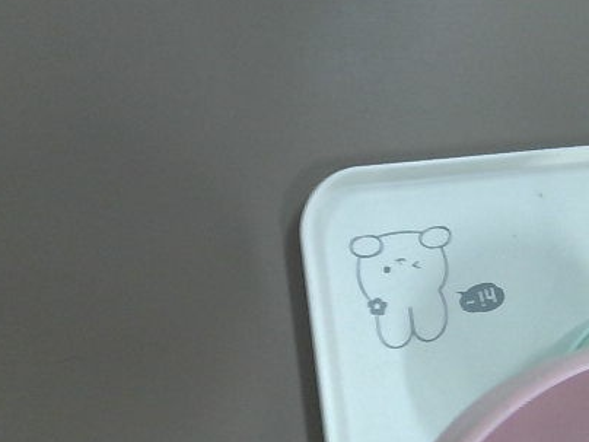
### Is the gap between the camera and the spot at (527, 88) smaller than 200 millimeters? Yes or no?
no

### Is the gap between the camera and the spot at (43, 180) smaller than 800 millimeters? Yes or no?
yes

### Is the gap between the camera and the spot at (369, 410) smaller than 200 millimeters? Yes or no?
no

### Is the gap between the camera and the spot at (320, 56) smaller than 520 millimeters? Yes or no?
yes

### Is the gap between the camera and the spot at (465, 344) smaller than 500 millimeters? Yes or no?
yes

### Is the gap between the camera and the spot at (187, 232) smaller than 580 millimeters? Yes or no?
yes

